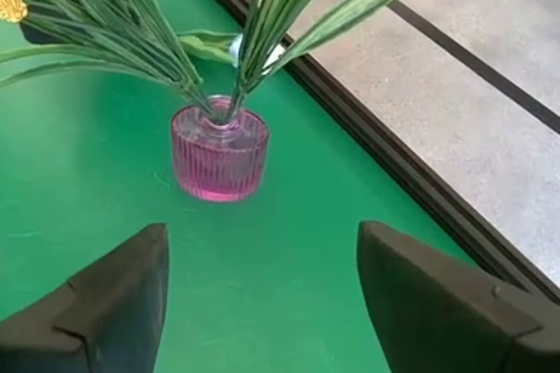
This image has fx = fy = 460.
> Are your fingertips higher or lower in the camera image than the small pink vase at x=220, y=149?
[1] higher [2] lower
[2] lower
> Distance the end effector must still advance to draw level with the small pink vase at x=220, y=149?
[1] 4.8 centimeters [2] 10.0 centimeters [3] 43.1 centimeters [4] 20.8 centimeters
[4] 20.8 centimeters
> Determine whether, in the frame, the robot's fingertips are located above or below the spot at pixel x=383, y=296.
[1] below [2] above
[2] above
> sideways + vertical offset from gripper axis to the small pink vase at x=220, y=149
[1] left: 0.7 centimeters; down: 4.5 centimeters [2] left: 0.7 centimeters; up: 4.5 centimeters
[1] left: 0.7 centimeters; down: 4.5 centimeters
